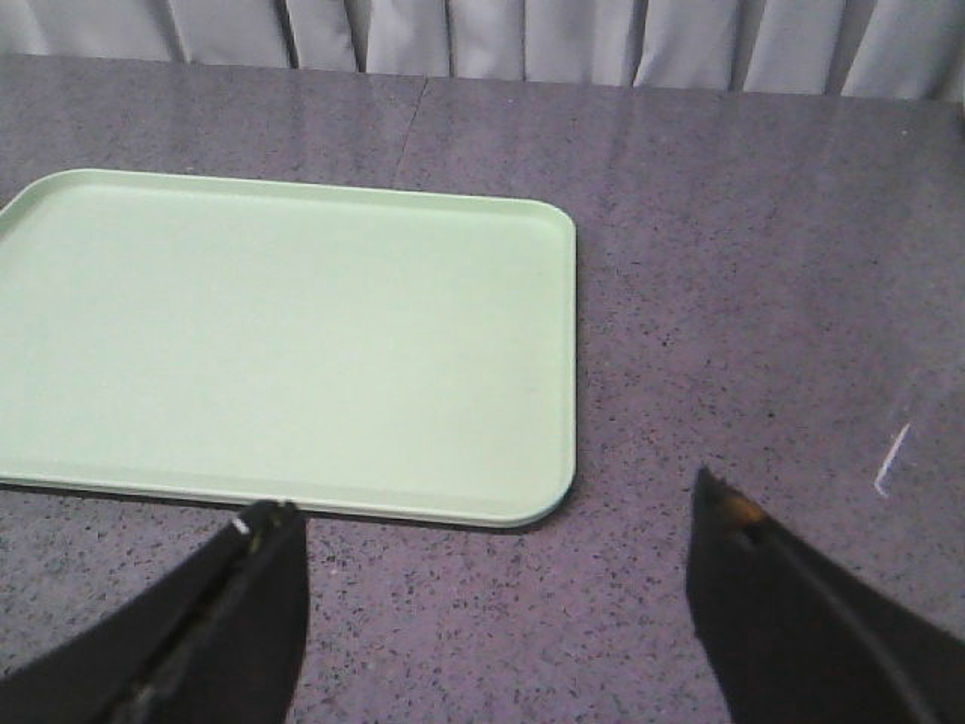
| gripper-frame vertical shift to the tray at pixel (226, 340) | 7.2 cm down. |
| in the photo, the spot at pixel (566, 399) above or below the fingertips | Above. |
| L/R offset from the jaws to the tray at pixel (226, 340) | 14.4 cm left. |
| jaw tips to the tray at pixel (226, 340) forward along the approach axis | 28.9 cm. |
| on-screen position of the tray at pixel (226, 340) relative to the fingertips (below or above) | Above. |
